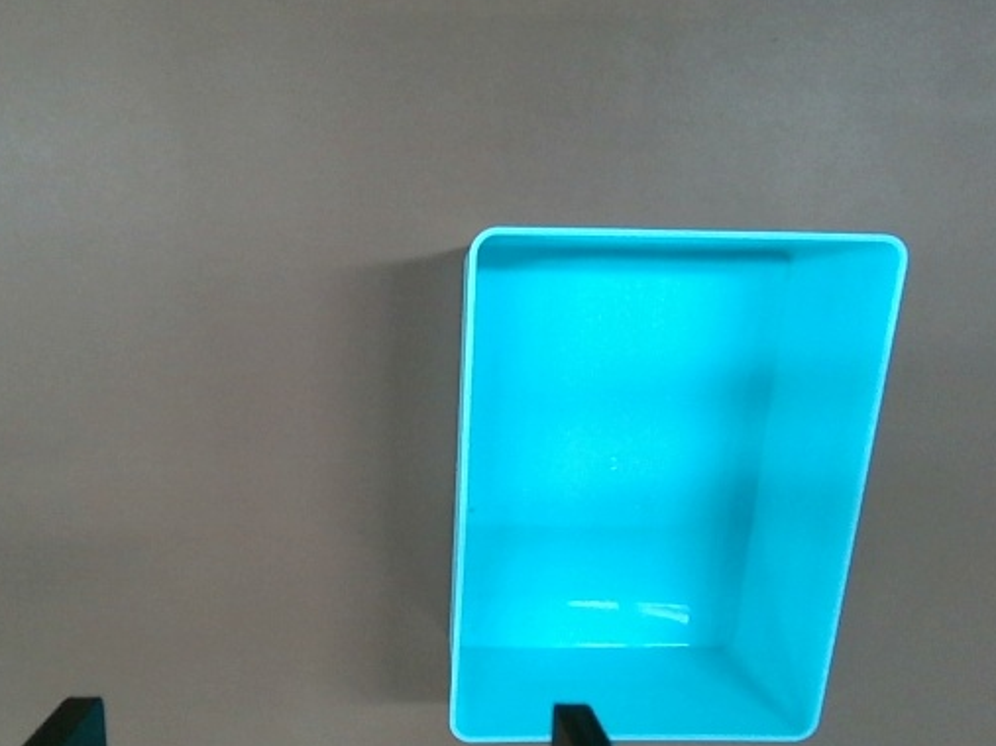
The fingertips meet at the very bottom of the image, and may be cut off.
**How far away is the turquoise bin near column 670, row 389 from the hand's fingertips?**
Around 431 mm.

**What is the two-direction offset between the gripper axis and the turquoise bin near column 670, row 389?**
Right 213 mm / up 54 mm.

